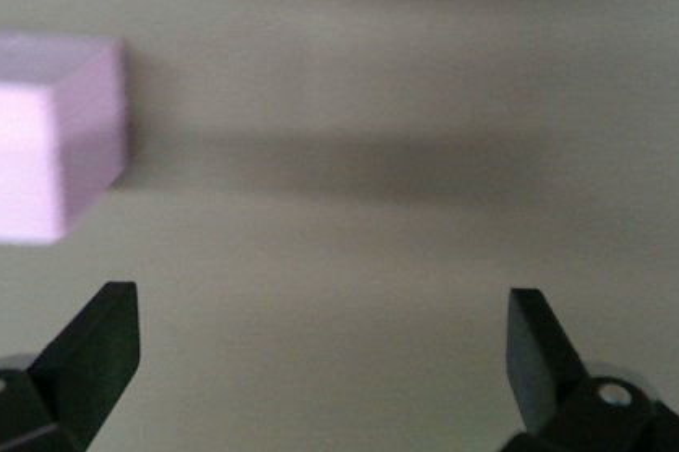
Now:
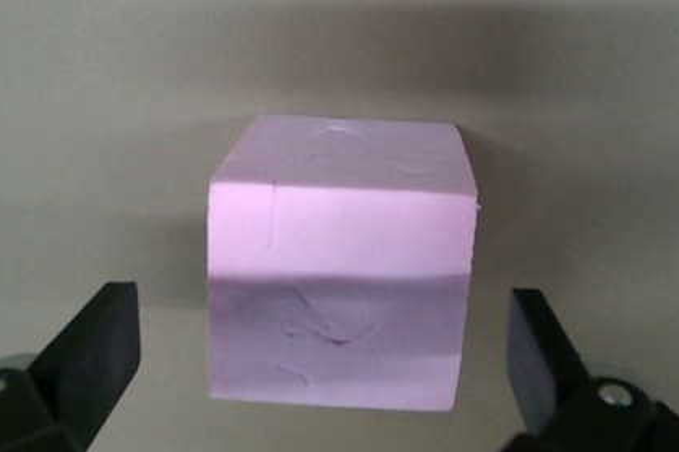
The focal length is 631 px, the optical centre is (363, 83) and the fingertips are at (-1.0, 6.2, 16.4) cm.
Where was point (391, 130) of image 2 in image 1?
[60, 40]
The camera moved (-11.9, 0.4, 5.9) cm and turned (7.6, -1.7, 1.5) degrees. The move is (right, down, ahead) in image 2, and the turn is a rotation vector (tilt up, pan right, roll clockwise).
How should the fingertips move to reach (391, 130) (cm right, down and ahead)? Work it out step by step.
Same point in image 1: (60, 40)
Lens distortion: small
With the camera's turn undone = (60, 40) rotated by (-7.6, 1.7, -1.5) degrees = (83, 131)
Disparity in x = 83 − 391 = -308 px
Pixels from centre = 83 − 363 = -280 px
Depth = (focal length × move right − pixels from centre × move ahead) / disparity = (631 × (-11.9) − (-280) × 5.9) / (-308) = (-7508.9 − (-1652)) / (-308) = -5856.9 / (-308) = 19.0 cm
Right of the camera = (x − centre x) × depth / focal length = (391 − 363) × 19.0 / 631 = 0.8 cm
Down from the camera = (y − centre y) × depth / focal length = (130 − 83) × 19.0 / 631 = 1.4 cm
Offset = (right, down, depth) − fingertips = (0.8, 1.4, 19.0) − (-1.0, 6.2, 16.4) = (1.8, -4.8, 2.6) cm
Between the fingers? no
